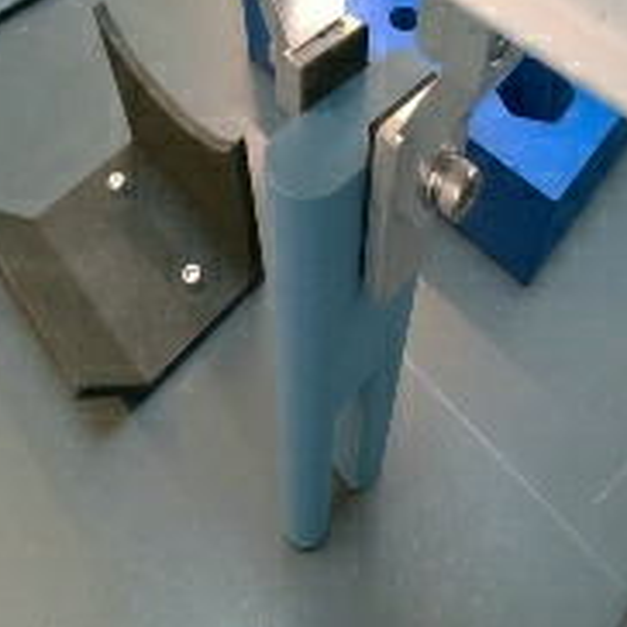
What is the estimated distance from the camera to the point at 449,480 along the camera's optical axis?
0.245 m

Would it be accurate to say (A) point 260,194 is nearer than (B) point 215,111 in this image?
Yes

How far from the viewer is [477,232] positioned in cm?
29.9

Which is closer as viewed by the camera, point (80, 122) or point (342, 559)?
point (342, 559)

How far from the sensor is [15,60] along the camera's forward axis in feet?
1.312

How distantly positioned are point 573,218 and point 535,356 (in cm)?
7.4

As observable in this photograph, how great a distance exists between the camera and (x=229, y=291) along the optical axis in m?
0.290

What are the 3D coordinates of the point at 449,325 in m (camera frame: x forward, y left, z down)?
(0.283, -0.071, 0.005)

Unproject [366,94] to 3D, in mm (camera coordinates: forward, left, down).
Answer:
(133, -13, -40)

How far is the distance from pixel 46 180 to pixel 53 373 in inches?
4.40

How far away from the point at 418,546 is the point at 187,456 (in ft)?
0.365

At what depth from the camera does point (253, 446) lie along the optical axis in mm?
257

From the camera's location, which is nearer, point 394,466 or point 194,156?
point 394,466

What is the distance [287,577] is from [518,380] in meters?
0.133

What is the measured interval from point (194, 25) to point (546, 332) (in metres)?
0.299

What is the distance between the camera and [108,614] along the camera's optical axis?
225 mm

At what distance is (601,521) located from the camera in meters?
0.233

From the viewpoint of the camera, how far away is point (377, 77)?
0.136m

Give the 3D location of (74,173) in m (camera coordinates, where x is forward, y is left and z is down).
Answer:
(0.344, 0.151, -0.066)

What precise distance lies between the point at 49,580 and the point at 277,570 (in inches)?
3.93

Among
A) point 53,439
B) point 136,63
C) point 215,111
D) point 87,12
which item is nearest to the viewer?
point 53,439

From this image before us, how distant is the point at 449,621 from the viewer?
0.716 ft

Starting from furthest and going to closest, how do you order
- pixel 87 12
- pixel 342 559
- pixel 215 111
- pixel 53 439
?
1. pixel 87 12
2. pixel 215 111
3. pixel 53 439
4. pixel 342 559
